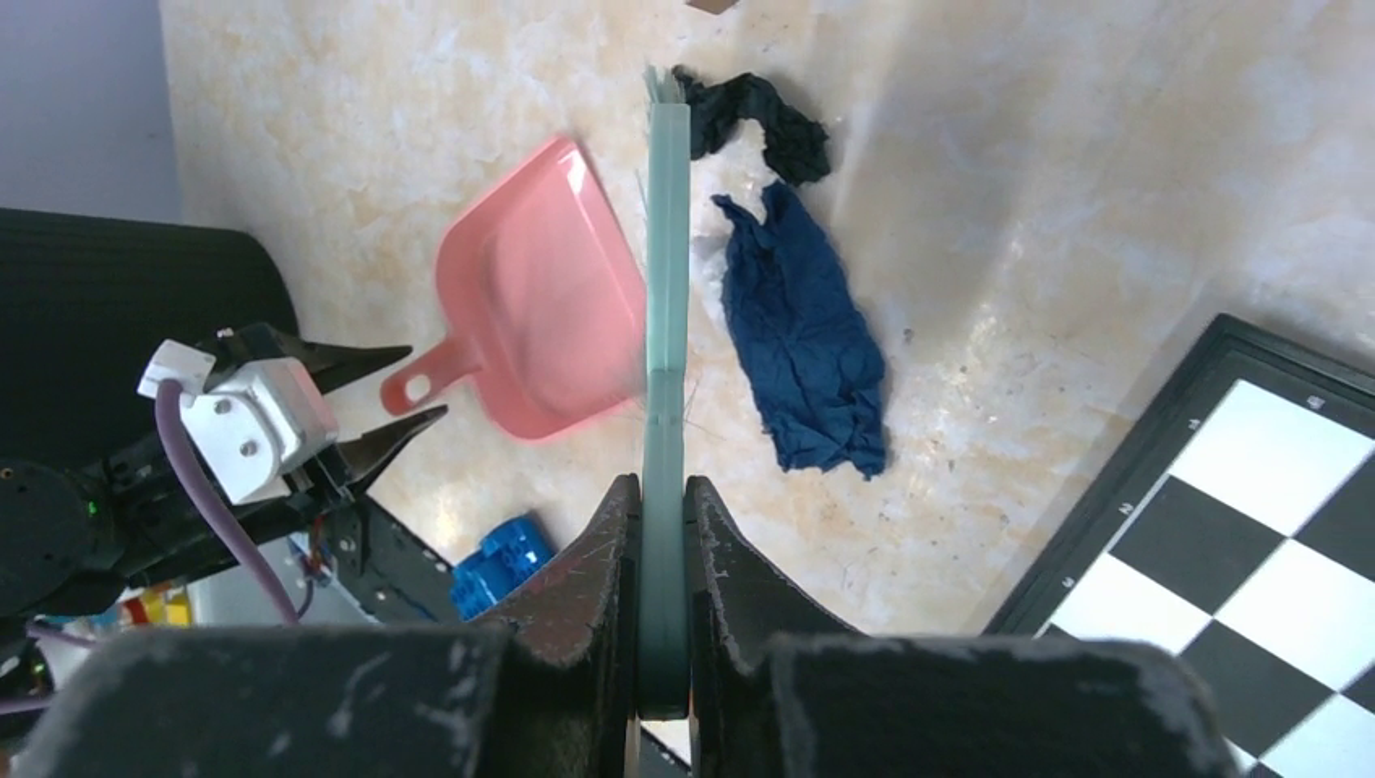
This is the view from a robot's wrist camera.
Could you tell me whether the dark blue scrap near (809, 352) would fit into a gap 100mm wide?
Yes
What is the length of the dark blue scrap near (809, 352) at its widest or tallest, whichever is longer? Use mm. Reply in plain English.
Roughly 110mm.
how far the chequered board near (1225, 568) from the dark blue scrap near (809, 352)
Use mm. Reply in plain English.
162mm
